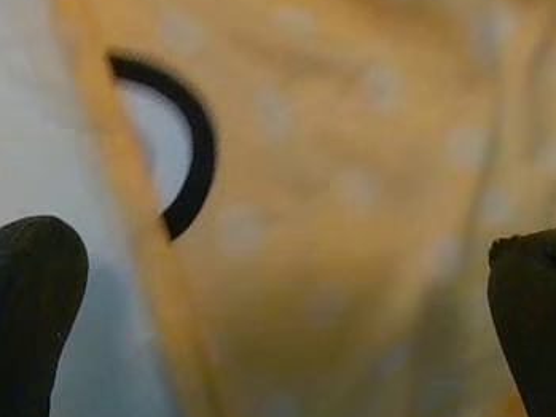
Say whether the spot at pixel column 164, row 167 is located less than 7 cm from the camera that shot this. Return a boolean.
false
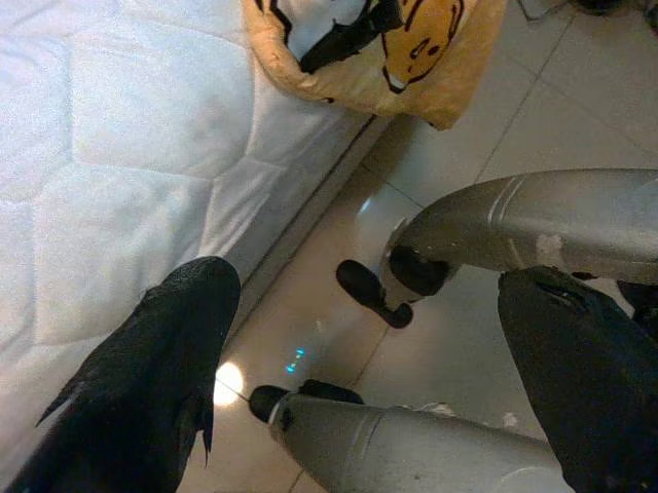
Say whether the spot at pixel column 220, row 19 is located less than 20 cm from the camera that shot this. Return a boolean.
false
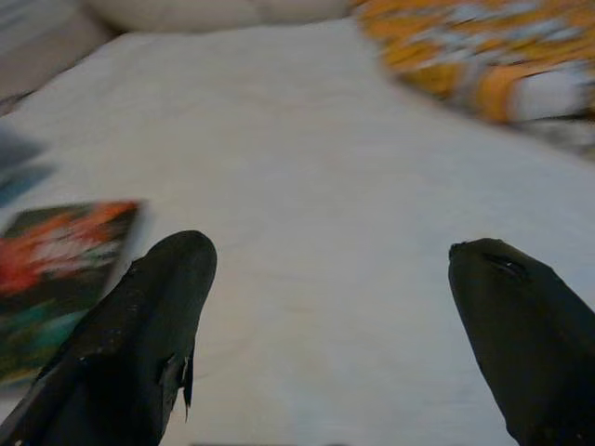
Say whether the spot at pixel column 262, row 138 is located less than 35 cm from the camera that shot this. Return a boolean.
false
